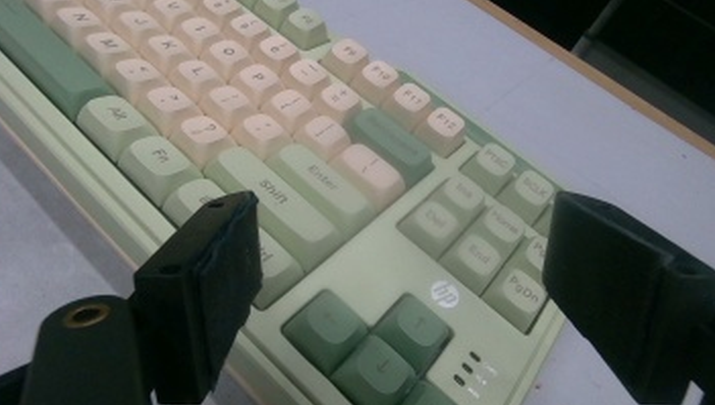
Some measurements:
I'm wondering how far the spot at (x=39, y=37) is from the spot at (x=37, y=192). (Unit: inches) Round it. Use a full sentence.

The spot at (x=39, y=37) lies at a distance from the spot at (x=37, y=192) of about 2 in.

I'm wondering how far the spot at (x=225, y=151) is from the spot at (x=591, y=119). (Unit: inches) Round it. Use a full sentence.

The spot at (x=225, y=151) lies at a distance from the spot at (x=591, y=119) of about 11 in.

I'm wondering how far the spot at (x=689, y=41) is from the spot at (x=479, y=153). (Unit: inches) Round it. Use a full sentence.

The spot at (x=689, y=41) lies at a distance from the spot at (x=479, y=153) of about 61 in.

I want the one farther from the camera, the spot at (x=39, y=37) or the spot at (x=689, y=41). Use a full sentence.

Looking at the spot at (x=39, y=37) and the spot at (x=689, y=41), the one further back is the spot at (x=689, y=41).

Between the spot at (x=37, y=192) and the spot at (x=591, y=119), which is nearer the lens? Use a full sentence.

Between the spot at (x=591, y=119) and the spot at (x=37, y=192), the one more in the foreground is the spot at (x=37, y=192).

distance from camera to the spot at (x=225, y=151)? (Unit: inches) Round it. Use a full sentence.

The distance between the lens and the spot at (x=225, y=151) is 6 in.

